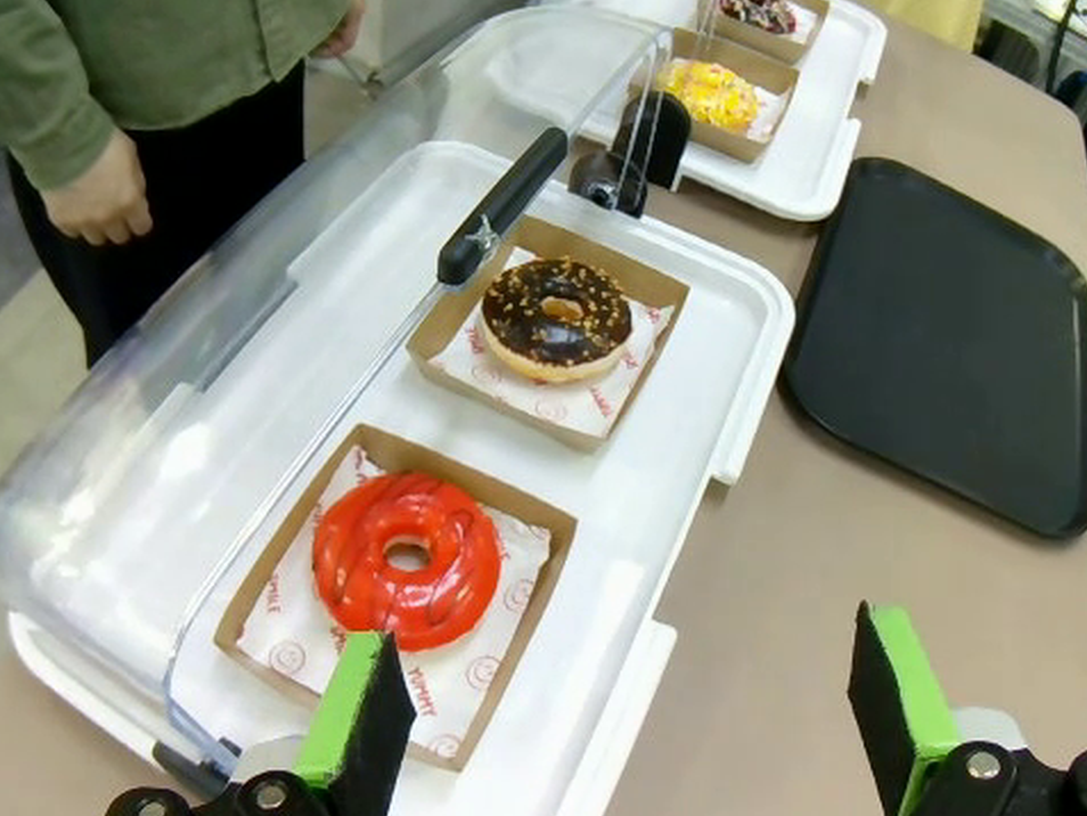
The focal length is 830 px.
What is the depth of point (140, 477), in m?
0.41
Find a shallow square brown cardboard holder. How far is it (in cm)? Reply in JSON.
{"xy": [395, 457], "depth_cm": 44.1}
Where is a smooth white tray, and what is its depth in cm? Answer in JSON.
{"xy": [796, 183], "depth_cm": 66.9}
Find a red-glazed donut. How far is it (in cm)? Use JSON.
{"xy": [431, 605], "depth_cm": 38.4}
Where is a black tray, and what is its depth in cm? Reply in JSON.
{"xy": [942, 354], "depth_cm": 58.7}
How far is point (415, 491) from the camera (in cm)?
41.8
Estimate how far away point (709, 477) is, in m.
0.47
